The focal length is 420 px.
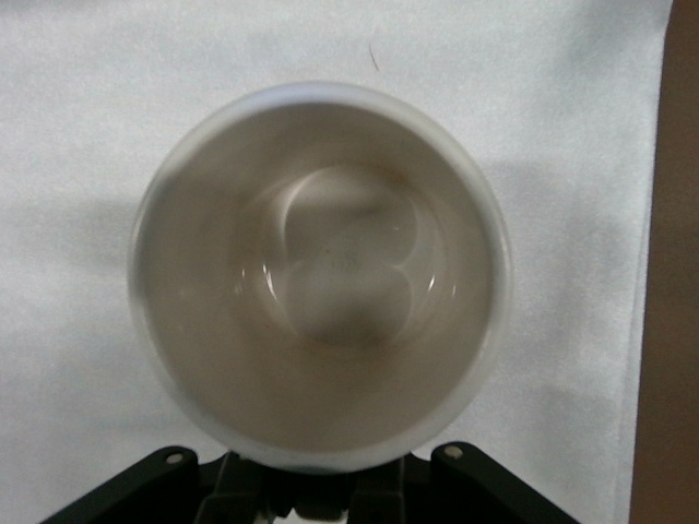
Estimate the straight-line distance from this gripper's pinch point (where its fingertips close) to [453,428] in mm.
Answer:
59

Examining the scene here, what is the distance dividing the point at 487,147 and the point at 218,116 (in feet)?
0.369

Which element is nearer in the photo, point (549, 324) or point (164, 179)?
point (164, 179)

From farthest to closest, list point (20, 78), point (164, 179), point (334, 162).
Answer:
point (20, 78) > point (334, 162) > point (164, 179)

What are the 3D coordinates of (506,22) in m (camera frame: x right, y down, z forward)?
(0.062, -0.098, 0.170)

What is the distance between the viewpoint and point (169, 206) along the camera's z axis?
11.1 centimetres

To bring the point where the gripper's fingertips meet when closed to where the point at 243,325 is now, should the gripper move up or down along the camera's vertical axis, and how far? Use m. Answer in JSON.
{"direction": "up", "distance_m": 0.038}

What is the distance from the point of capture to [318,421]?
11.9 cm

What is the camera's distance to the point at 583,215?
0.171m

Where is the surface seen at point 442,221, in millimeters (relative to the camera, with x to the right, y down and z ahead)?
(34, -16, 161)

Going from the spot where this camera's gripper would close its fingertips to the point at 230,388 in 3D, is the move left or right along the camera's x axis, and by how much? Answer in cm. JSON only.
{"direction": "left", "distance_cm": 2.4}

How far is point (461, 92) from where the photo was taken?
0.174 m

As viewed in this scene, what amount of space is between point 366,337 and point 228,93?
0.121m

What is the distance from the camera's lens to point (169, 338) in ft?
0.367

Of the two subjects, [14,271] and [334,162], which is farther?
[14,271]

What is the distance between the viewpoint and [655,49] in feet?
0.539

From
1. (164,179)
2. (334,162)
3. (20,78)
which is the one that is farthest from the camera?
(20,78)

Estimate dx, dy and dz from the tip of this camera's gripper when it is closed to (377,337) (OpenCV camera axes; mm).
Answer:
(21, -29, 9)

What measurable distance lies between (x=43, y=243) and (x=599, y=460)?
26.7 cm

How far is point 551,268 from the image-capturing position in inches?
6.84

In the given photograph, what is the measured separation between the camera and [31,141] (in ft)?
0.640

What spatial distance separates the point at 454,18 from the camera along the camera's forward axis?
0.564 ft

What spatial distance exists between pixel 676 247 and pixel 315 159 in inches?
5.93

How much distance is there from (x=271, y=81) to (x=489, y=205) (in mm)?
109

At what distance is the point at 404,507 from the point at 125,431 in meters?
0.164

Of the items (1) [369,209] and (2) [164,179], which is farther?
(1) [369,209]

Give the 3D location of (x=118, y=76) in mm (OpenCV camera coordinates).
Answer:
(-105, -84, 189)
